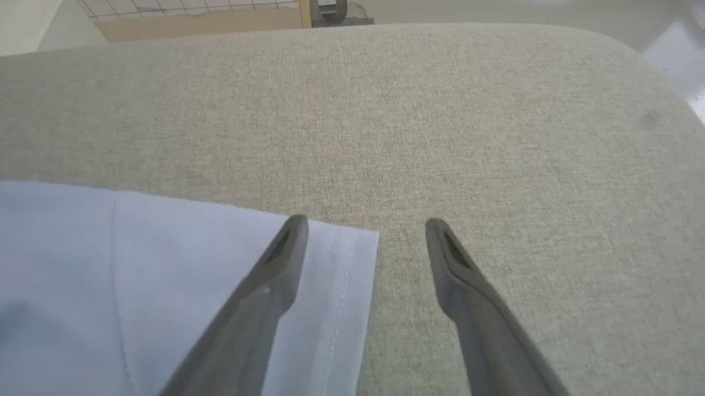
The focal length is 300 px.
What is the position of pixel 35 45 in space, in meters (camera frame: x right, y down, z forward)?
(-0.582, -0.280, 0.521)

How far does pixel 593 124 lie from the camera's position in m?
0.181

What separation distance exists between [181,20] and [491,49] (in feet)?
2.315

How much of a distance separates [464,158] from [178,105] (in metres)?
0.167

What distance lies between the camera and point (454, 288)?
7.8cm

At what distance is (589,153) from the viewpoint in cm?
17.0

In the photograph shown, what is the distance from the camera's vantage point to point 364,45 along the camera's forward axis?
214mm

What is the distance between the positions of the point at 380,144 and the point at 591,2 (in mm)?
1126

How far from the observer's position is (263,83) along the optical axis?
0.189m

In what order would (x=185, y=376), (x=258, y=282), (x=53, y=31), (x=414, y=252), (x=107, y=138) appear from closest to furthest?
(x=185, y=376) < (x=258, y=282) < (x=414, y=252) < (x=107, y=138) < (x=53, y=31)

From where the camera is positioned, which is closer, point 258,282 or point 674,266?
point 258,282

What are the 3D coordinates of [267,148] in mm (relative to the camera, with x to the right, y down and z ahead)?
(-45, -26, 162)

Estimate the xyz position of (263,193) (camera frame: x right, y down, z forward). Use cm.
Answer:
(-4.4, -0.2, 14.8)

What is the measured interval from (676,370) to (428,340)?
11.0cm

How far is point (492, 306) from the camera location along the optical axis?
0.070 meters

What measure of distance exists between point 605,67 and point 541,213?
151 millimetres

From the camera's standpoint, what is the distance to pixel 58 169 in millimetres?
151

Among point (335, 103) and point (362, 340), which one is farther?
point (335, 103)

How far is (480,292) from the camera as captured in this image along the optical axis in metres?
0.074

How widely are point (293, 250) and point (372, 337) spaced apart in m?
0.057

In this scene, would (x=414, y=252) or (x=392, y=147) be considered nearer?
(x=414, y=252)

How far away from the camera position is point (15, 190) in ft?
0.442

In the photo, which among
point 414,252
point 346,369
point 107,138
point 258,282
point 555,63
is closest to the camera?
point 258,282
